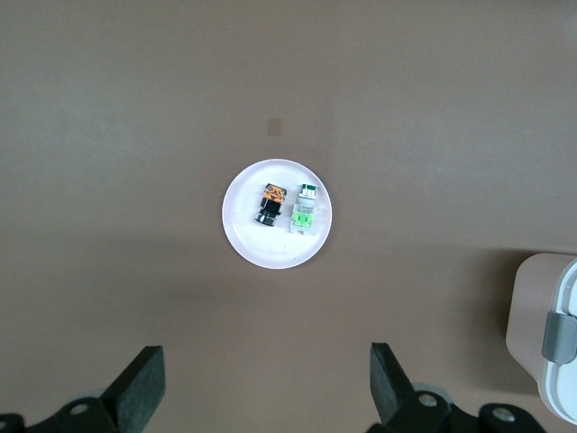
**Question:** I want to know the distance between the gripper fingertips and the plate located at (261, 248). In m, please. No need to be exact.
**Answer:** roughly 0.45 m

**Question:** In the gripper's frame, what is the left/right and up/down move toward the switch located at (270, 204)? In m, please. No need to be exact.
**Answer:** left by 0.02 m; up by 0.05 m

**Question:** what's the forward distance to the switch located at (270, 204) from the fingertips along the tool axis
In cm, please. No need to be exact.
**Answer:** roughly 41 cm

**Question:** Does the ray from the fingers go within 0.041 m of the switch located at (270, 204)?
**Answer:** no

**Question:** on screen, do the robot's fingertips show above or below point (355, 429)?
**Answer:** above

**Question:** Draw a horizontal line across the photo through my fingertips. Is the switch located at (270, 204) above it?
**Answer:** yes

